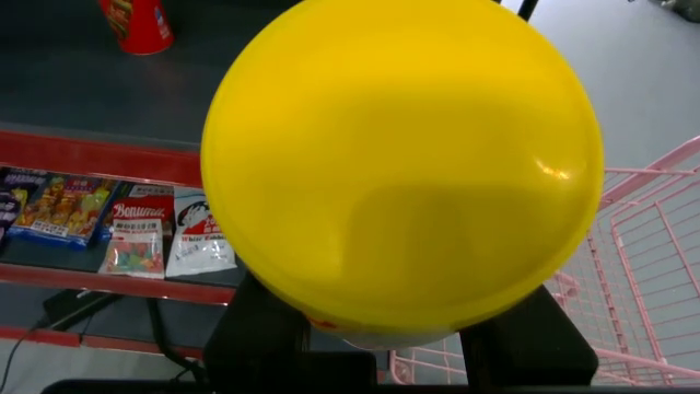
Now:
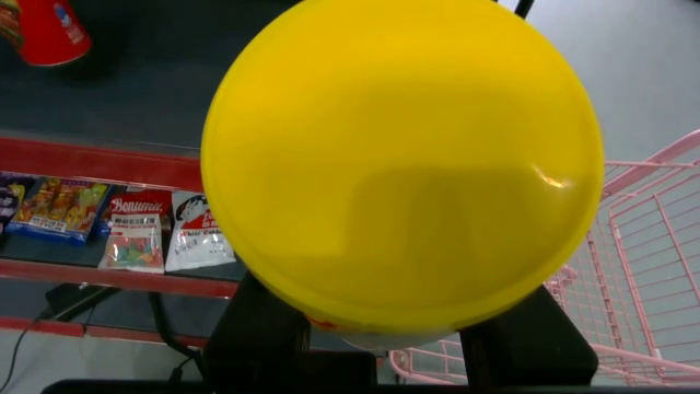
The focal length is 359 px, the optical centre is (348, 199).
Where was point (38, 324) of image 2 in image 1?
[34, 333]
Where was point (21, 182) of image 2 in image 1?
[24, 187]
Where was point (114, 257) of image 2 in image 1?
[114, 262]
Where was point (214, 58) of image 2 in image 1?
[221, 60]
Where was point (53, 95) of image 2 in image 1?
[62, 93]
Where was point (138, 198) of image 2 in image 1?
[140, 203]
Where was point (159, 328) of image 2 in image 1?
[156, 339]
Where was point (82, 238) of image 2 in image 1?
[83, 242]
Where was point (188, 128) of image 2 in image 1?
[194, 125]
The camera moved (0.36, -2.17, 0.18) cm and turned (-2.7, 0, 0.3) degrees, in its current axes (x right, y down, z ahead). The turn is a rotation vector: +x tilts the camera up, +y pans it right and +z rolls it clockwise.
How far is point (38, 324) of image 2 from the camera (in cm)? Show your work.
In image 1: (34, 333)
Lens distortion: small
Without the rotation = (34, 333) rotated by (2.7, 0, -0.3) degrees = (40, 316)
Shift in y = 316 - 324 = -8 px, too small to triangulate
Depth: about 103.4 cm
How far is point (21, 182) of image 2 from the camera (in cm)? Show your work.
In image 1: (24, 187)
Lens distortion: small
Without the rotation = (24, 187) rotated by (2.7, 0, -0.3) degrees = (23, 172)
Shift in y = 172 - 182 = -10 px
Pixels from centre = 172 - 199 = -27 px
Depth = (focal length * move down - pixels from centre * move ahead) / shift = (359 * (-2.17) - (-27) * 0.18) / (-10) = (-779.03 - (-4.86)) / (-10) = -774.17 / (-10) = 77.4 cm
